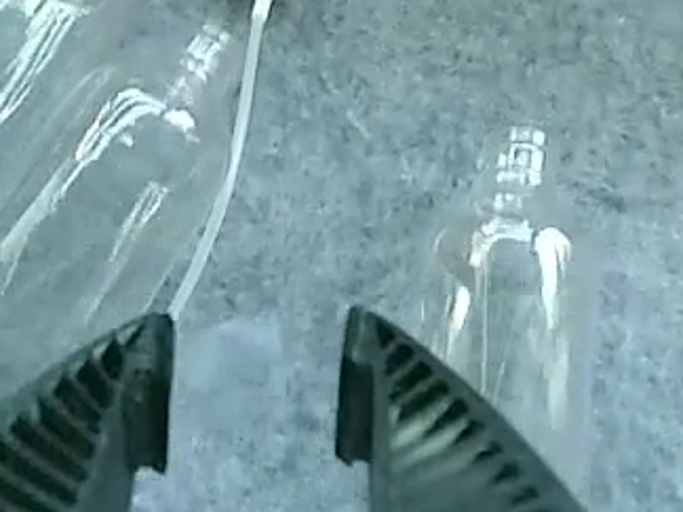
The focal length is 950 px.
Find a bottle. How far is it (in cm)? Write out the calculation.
Position in the image: (506, 285)
Endpoints: (420, 306), (591, 306)
Size in pixels = 591 - 420 = 171 px
Actual size ~ 4.4 cm
Depth = focal length * actual size / size in pixels = 950 * 4.4 / 171 = 24.4 cm
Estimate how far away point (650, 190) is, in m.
0.254
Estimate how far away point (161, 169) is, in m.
0.238
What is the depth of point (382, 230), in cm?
23.9
